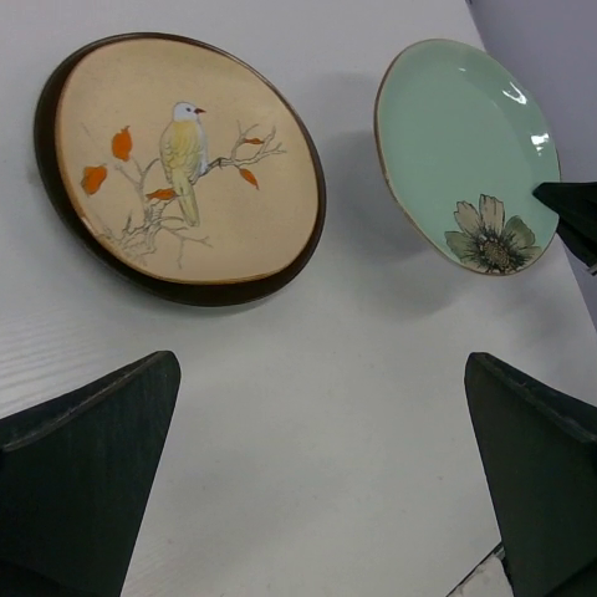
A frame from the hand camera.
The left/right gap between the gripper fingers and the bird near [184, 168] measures 11.5 cm left.
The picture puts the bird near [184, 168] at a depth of 37.3 cm.
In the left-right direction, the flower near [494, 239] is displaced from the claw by 12.3 cm right.
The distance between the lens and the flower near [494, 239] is 37.3 cm.
